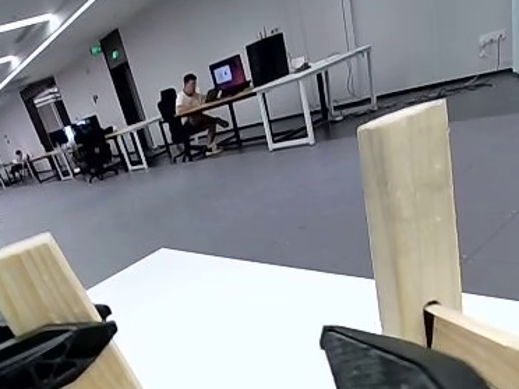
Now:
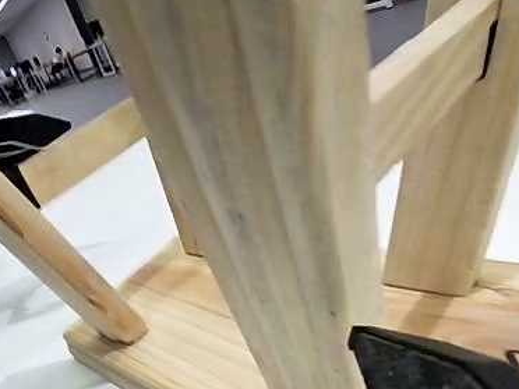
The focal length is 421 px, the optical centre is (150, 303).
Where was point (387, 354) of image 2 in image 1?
on the gripper
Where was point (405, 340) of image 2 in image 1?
on the gripper
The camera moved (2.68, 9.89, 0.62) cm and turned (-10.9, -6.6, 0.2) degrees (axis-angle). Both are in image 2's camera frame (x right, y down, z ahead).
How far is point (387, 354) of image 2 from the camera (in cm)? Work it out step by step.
In image 1: it moves with the camera, so can't triangulate
Depth ~ 8.2 cm
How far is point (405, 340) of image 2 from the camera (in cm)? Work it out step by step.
In image 1: it moves with the camera, so can't triangulate
Depth ~ 7.8 cm
